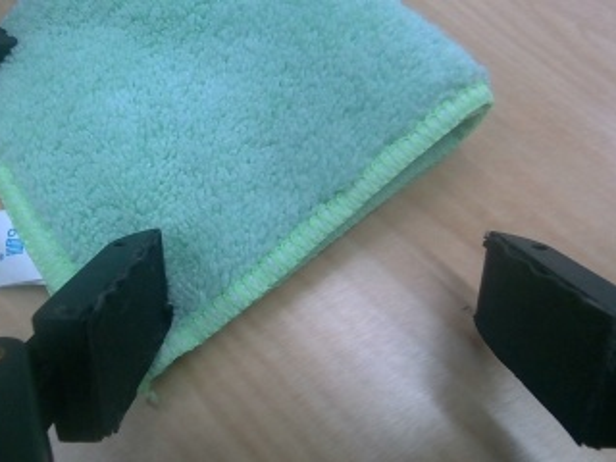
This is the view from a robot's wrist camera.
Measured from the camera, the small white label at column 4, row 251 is 11.0 centimeters away.
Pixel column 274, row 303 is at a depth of 10.6 centimeters.
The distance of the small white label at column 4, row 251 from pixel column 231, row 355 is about 7.0 centimeters.
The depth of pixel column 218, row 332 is 9.5 centimeters.
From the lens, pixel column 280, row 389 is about 9.8 centimeters away.
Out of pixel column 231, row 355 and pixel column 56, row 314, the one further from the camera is pixel column 231, row 355.
